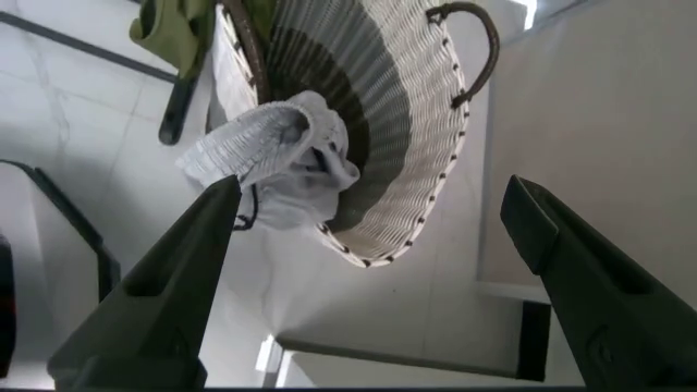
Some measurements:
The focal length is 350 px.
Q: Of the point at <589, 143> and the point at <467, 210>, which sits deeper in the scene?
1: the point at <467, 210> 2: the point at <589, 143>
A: 1
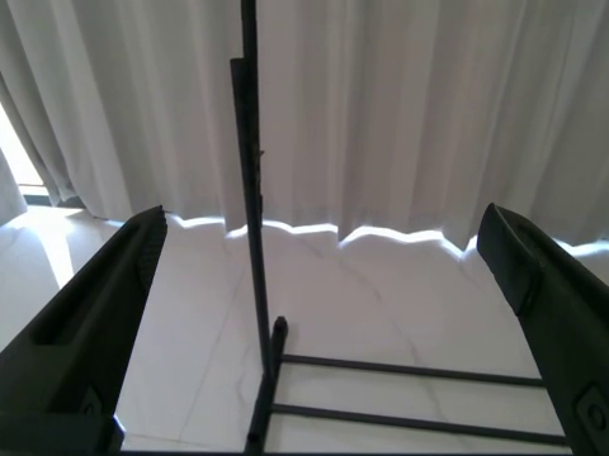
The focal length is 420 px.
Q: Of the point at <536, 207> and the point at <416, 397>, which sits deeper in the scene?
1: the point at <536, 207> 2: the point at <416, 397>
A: 1
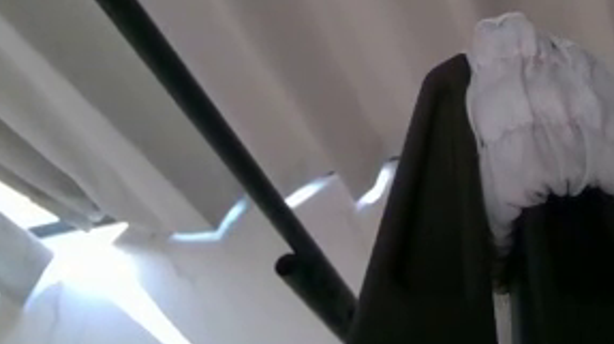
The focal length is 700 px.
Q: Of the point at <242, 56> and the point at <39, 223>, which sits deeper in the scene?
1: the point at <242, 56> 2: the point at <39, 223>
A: 2
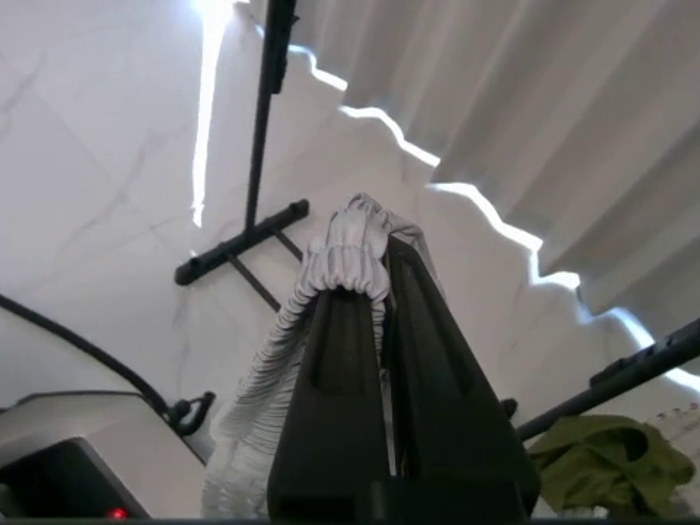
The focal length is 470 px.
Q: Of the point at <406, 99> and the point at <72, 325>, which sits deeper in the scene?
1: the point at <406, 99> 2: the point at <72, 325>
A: 1
